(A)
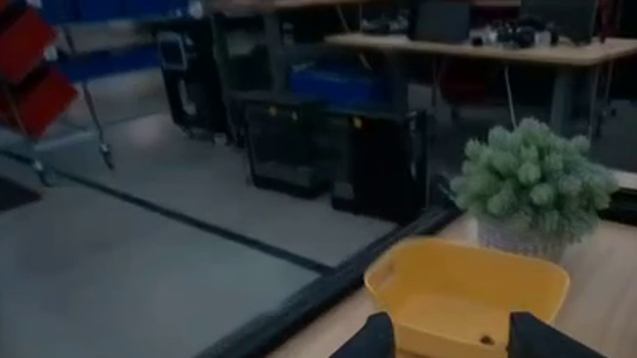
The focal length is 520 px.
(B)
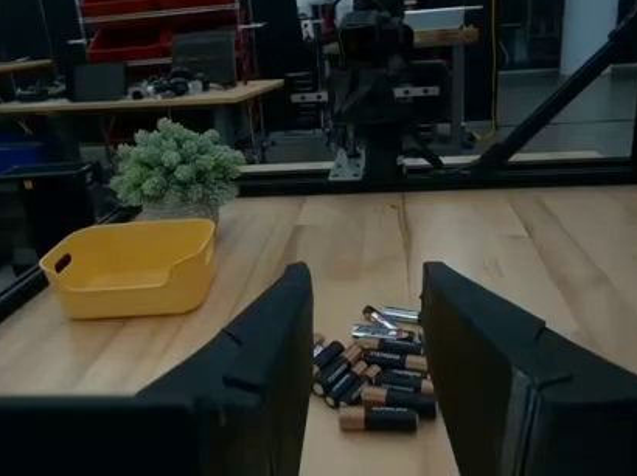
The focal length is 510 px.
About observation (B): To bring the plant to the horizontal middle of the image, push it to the right.
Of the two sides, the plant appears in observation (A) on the right.
